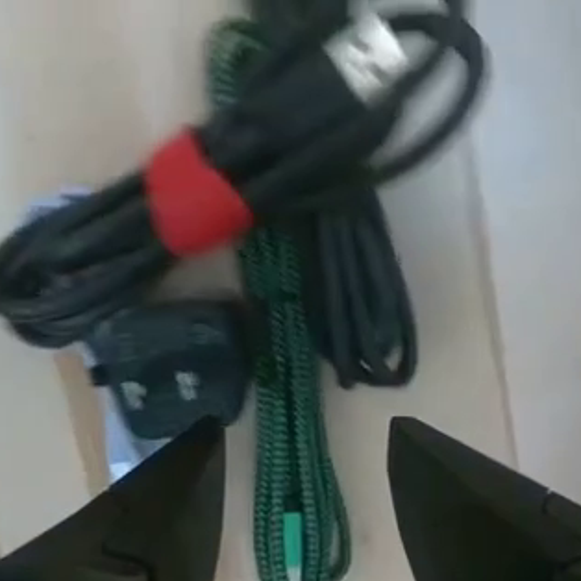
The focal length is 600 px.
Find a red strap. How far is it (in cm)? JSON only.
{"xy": [193, 189], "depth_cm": 12.9}
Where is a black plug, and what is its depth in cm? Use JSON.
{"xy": [169, 378], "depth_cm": 14.0}
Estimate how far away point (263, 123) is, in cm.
12.7
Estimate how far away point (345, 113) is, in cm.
12.5
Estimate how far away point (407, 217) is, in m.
0.172
